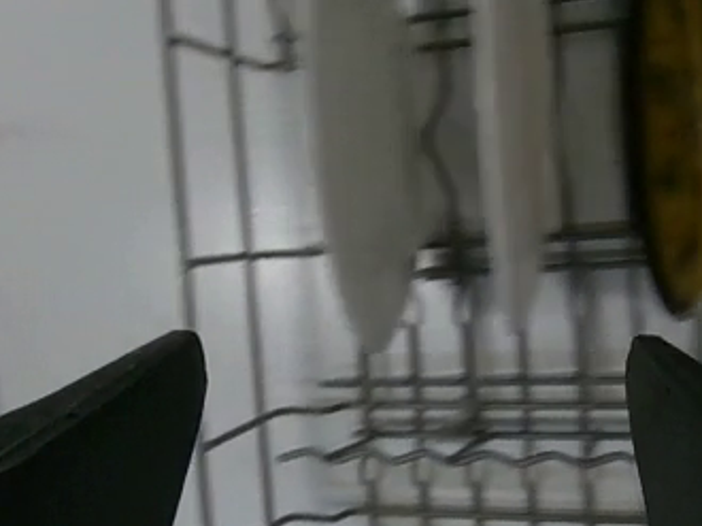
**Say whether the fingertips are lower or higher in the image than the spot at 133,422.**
higher

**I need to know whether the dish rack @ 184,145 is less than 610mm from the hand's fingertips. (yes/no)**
yes

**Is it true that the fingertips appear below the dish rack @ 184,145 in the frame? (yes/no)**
yes

